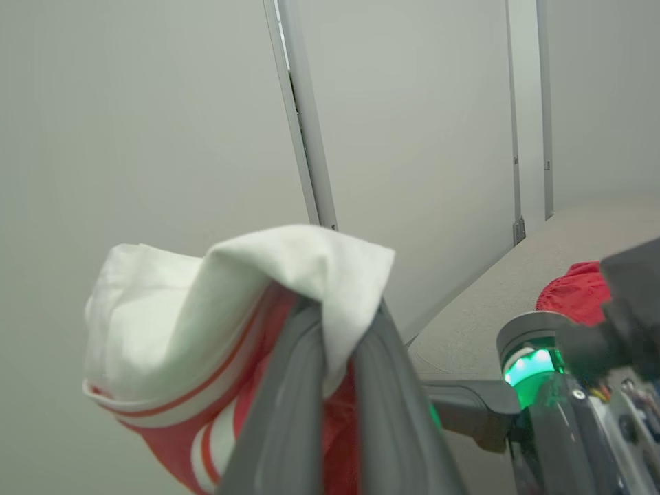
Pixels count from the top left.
**Could you estimate how far pixel (333, 98) is from the camera?**
65.2 centimeters from the camera.

**Of pixel (181, 110) and pixel (236, 209), which has the smaller depth?**
Closer: pixel (181, 110)

**For the log: distance between pixel (333, 98) and pixel (181, 110)?**
About 28.9 centimeters apart.

**I need to know which is nearer the camera, pixel (58, 193) or pixel (481, 350).**
Pixel (58, 193) is nearer.

